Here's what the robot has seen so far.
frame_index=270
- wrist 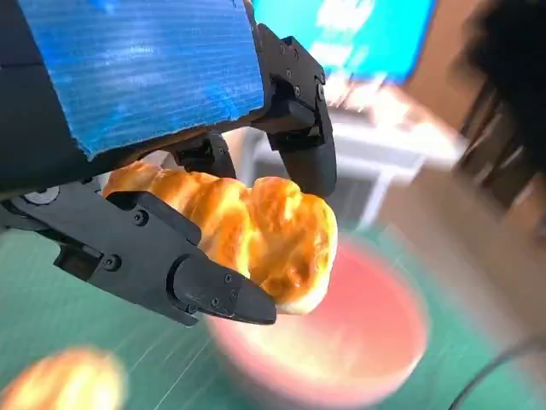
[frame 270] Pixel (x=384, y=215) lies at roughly 232.3 cm from the camera.
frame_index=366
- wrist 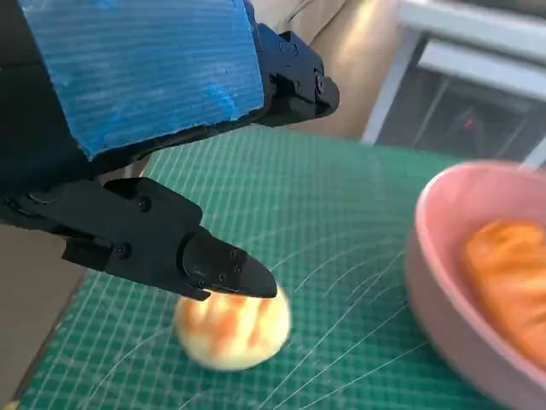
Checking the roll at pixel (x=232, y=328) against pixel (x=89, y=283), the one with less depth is the roll at pixel (x=232, y=328).
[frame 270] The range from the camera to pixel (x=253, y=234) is 12.9 cm.
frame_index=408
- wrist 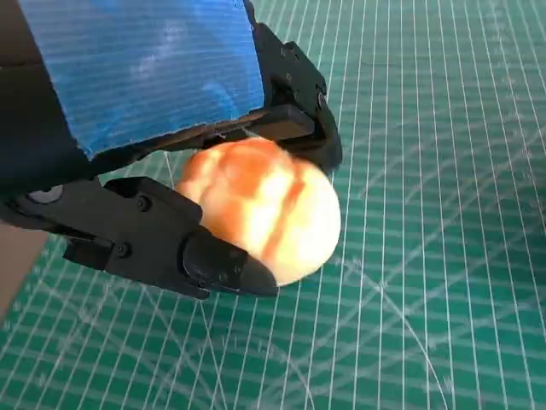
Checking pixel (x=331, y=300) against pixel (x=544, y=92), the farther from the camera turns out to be pixel (x=544, y=92).
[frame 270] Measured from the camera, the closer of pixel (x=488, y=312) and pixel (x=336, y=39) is pixel (x=336, y=39).
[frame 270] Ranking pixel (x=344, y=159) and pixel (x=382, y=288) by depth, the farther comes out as pixel (x=344, y=159).
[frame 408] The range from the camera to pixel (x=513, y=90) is 21.4 cm.
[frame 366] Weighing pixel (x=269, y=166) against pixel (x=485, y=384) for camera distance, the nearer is pixel (x=485, y=384).
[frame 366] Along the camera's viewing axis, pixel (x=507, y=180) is 29.5 cm out.
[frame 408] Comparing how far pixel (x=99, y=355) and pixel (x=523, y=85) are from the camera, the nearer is pixel (x=99, y=355).
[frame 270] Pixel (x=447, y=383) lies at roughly 36.3 cm from the camera.
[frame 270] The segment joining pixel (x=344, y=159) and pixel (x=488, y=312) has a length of 118.0 cm.
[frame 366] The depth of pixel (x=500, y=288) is 24.5 cm.
